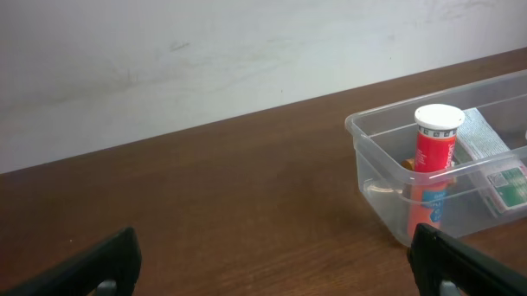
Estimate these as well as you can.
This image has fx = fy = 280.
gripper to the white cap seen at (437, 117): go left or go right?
right
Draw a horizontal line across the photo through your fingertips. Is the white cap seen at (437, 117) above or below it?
above
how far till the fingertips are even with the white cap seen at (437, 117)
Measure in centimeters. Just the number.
12.9
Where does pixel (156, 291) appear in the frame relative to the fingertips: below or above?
below
